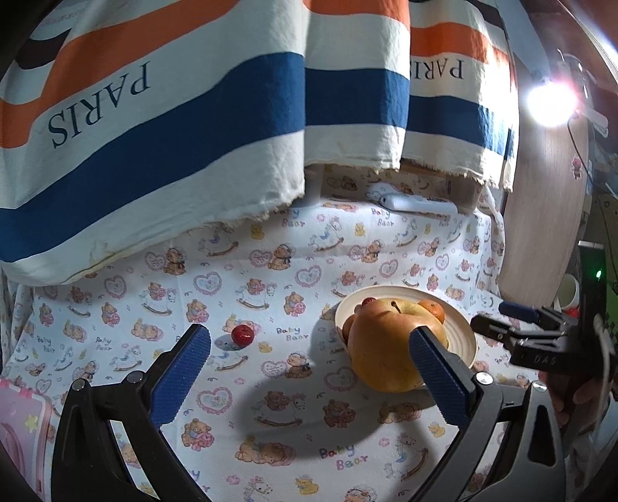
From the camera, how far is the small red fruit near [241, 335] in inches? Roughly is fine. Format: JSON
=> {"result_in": 10}
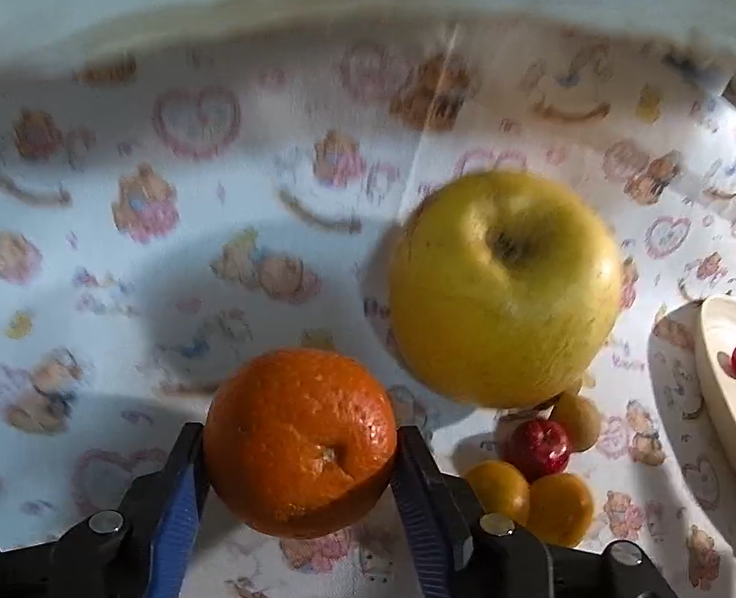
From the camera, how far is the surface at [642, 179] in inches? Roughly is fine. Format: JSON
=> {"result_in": 8}
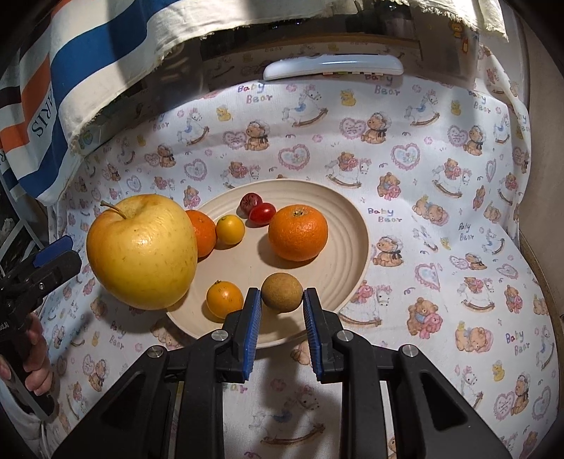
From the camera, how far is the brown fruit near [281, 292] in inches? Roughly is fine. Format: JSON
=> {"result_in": 4}
